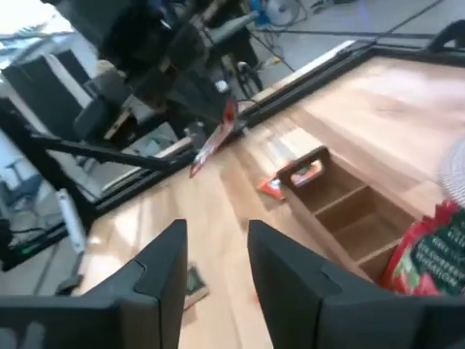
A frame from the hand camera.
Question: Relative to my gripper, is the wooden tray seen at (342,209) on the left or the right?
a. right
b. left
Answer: a

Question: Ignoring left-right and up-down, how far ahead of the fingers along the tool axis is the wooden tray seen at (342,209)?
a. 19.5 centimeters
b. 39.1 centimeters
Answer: a

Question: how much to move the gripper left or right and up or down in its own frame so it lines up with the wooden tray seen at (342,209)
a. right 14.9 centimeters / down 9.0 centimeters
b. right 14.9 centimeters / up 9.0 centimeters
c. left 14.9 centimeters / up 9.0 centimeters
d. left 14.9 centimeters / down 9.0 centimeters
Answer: a

